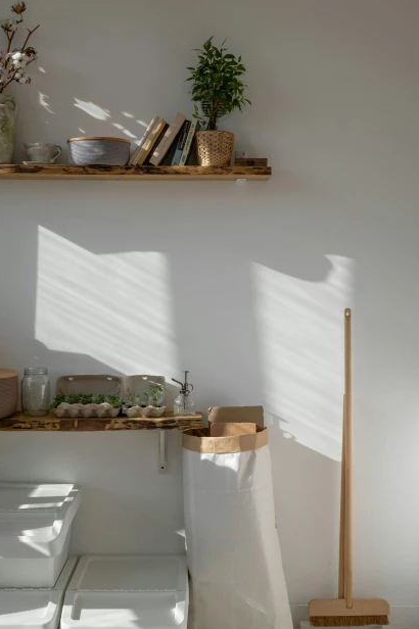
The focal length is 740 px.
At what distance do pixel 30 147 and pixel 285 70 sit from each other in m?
1.00

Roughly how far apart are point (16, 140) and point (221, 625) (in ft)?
6.25

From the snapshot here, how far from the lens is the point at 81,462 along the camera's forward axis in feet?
9.27

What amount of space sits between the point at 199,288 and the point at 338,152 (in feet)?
2.45

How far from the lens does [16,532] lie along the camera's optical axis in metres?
2.48

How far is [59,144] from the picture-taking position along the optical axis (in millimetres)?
2775

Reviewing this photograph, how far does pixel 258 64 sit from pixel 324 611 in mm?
2050

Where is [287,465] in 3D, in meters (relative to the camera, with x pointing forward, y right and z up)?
(2.85, 0.30, -0.58)

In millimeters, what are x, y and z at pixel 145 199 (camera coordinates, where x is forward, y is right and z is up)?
(2798, -243, 437)

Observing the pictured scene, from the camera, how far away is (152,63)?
2772mm

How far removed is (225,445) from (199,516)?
26 cm

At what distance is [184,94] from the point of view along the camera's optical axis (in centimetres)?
277

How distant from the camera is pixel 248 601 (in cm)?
259

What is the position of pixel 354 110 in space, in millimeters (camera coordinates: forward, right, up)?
(2800, 555, 782)

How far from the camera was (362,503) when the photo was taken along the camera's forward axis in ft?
9.35

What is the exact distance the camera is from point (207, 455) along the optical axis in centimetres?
256

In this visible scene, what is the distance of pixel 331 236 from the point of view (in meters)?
2.82

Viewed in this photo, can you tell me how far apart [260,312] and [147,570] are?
1029 mm
